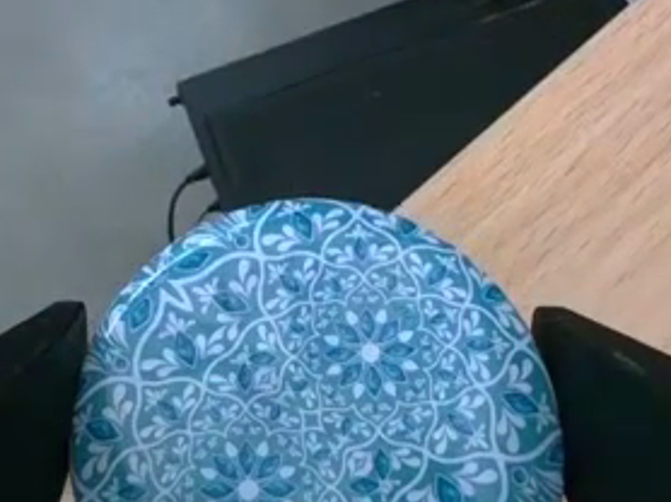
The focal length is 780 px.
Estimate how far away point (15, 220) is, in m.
1.282
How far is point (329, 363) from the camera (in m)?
0.095
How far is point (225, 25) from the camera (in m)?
1.387
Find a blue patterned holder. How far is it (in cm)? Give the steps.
Location: (319, 486)
Endpoints: (78, 415), (553, 415)
Span in the image = 553 − 78 = 475 px
Actual span ≈ 5.8 cm
Depth = focal length × actual span ÷ span in the image = 780 × 5.8 ÷ 475 = 9.5 cm
